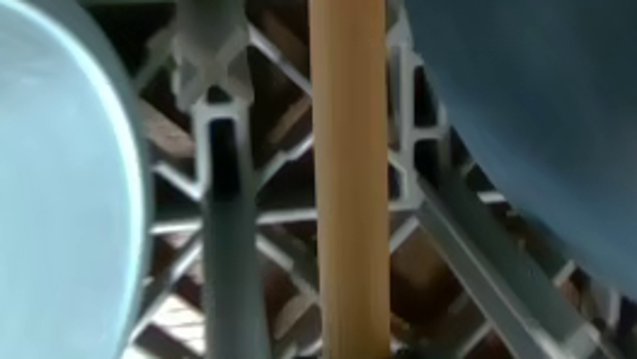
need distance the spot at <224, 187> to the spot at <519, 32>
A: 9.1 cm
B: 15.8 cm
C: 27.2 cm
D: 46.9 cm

A

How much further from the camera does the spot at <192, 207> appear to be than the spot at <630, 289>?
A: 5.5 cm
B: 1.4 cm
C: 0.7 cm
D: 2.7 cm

A

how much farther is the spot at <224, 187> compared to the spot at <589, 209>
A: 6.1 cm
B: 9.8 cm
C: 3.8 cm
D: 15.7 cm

A

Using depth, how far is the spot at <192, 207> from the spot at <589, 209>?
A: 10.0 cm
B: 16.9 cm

A

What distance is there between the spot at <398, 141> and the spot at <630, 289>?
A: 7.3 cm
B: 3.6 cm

A

